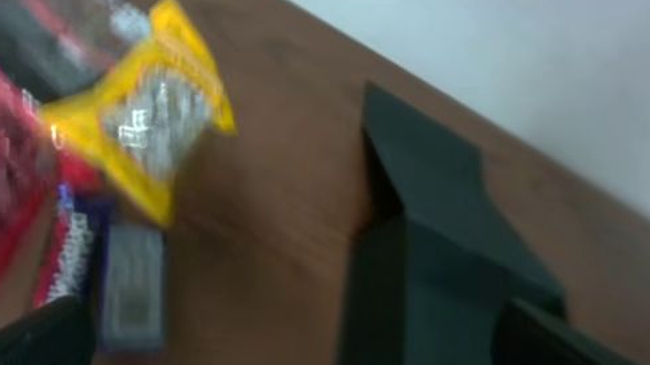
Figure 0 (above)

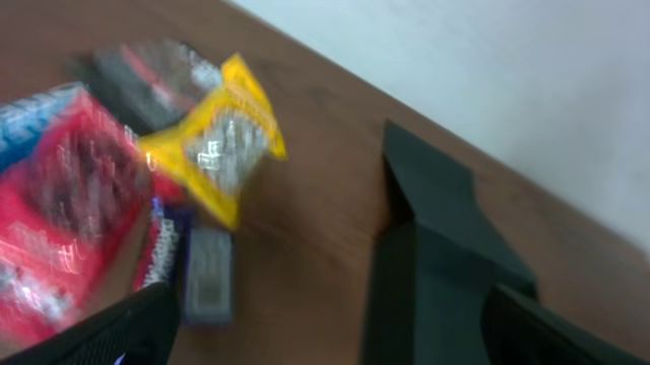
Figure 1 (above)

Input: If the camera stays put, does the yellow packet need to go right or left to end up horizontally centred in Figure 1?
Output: Right
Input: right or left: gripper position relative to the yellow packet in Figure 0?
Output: Right
